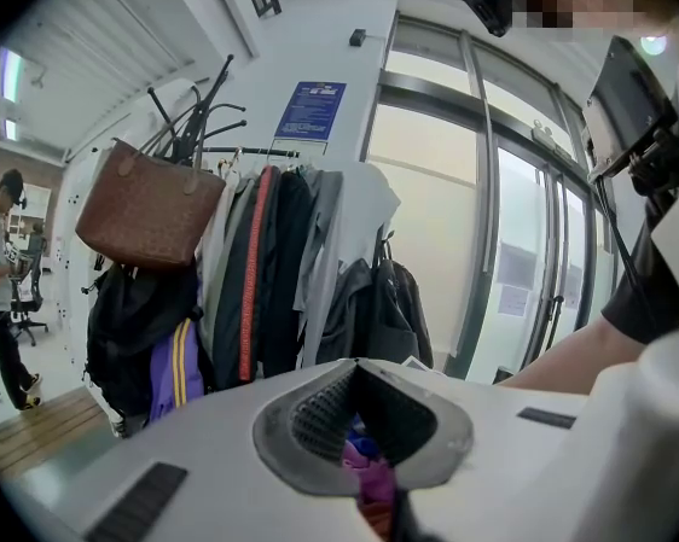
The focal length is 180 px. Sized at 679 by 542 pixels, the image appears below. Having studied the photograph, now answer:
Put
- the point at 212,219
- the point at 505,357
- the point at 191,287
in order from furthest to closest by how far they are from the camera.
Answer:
the point at 505,357 → the point at 212,219 → the point at 191,287

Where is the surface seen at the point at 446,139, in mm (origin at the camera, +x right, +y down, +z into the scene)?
(796, -1014, 1085)

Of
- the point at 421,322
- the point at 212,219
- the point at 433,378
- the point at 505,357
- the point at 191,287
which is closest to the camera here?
the point at 433,378

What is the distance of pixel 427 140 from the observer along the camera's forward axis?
1097 mm

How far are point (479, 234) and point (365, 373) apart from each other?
53.85 inches

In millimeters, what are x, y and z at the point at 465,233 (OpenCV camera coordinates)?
(853, -260, 1070)

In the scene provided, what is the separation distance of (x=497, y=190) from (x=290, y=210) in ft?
4.75

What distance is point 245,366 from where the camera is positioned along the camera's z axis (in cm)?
45.6

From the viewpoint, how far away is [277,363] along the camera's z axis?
492 mm

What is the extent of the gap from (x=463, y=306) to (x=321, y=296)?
1.09 meters

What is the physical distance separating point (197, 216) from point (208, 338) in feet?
1.09

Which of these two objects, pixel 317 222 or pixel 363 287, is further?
pixel 363 287

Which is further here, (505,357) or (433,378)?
(505,357)

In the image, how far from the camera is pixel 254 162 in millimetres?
675

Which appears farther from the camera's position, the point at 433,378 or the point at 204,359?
the point at 204,359

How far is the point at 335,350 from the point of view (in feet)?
1.82

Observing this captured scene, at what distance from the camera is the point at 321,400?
0.245 ft

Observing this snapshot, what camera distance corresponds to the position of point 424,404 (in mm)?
58

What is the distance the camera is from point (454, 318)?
108.1cm

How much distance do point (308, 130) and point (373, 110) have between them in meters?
0.63

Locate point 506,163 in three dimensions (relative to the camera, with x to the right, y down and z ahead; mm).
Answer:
(1329, -884, 1010)

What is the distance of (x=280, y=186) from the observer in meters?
0.53

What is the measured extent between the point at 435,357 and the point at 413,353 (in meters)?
0.84
